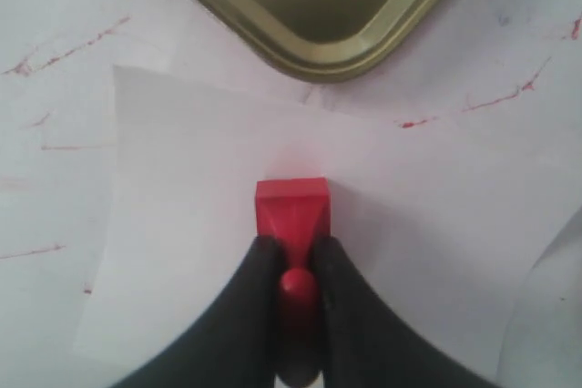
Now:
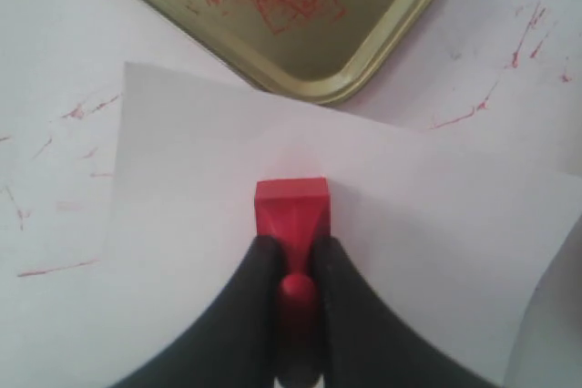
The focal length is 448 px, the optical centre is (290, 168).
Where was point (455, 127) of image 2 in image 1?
[494, 109]
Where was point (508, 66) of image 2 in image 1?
[567, 36]
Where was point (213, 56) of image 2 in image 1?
[199, 3]
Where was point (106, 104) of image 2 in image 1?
[59, 59]
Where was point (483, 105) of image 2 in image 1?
[530, 84]
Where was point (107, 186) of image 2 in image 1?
[63, 161]
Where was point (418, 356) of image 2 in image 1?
on the gripper
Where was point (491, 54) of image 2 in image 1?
[547, 21]
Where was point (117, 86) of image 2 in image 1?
[75, 36]
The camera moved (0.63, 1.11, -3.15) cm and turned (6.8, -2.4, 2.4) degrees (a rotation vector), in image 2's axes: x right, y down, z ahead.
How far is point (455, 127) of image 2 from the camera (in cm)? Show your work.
Same point in image 1: (494, 109)
Lens distortion: small
With the camera's turn undone = (494, 109) rotated by (-6.8, 2.4, -2.4) degrees = (513, 153)
Parallax in x = 513 - 455 = 58 px
Pixels from centre = 513 - 290 = 223 px
Depth = (focal length · move right - pixels from centre · move ahead) / parallax = (448 · 0.63 - 223 · (-3.15)) / 58 = (282.24 - (-702.45)) / 58 = 984.69 / 58 = 17.0 cm
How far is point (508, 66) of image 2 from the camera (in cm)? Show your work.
Same point in image 1: (567, 36)
Lens distortion: small
With the camera's turn undone = (567, 36) rotated by (-6.8, 2.4, -2.4) degrees = (580, 78)
Parallax in x = 580 - 508 = 72 px
Pixels from centre = 580 - 290 = 290 px
Depth = (focal length · move right - pixels from centre · move ahead) / parallax = (448 · 0.63 - 290 · (-3.15)) / 72 = (282.24 - (-913.5)) / 72 = 1195.74 / 72 = 16.6 cm
